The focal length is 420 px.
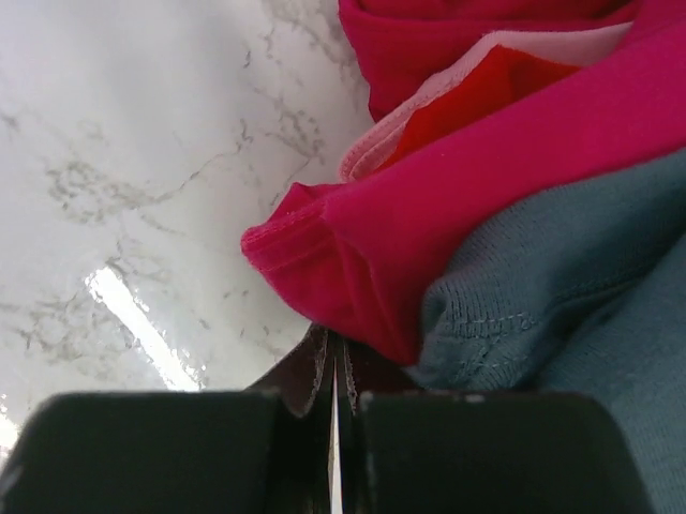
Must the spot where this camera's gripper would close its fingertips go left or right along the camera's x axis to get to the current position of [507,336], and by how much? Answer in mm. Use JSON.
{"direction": "right", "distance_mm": 35}

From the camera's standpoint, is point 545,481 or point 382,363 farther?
point 382,363

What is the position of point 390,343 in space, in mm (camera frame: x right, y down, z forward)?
(12, 21, 101)

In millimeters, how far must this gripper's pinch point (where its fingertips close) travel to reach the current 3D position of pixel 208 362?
48

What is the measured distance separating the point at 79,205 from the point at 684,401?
155 millimetres

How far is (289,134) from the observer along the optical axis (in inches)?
5.25

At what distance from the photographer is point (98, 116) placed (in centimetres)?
12.0

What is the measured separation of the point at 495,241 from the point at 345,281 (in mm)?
36

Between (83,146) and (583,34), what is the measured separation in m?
0.144

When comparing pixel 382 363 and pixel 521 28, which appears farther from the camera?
pixel 521 28

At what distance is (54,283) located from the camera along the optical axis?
13.0 cm

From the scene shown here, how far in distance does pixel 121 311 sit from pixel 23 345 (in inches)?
1.27

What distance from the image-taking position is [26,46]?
112 millimetres

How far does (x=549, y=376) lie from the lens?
8.5cm

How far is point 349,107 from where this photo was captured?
5.32 inches

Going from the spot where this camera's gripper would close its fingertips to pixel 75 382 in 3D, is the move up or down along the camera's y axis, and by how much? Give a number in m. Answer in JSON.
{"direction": "down", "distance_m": 0.022}

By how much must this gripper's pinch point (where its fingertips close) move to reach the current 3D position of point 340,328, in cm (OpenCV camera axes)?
(0.2, -0.3, -4.3)

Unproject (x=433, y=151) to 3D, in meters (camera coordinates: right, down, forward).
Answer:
(0.019, -0.022, 0.088)

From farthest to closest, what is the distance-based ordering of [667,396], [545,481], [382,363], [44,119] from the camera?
1. [44,119]
2. [382,363]
3. [667,396]
4. [545,481]

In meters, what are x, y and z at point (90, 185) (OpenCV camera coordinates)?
(-0.075, -0.022, 0.125)

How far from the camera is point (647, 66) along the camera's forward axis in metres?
0.080

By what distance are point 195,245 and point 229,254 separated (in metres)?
0.011

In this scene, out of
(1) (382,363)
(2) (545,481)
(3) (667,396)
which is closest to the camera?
(2) (545,481)

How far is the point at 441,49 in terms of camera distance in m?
0.122

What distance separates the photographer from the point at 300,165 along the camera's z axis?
137 millimetres

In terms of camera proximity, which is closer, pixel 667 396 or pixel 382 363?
pixel 667 396

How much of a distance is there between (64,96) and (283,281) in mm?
82
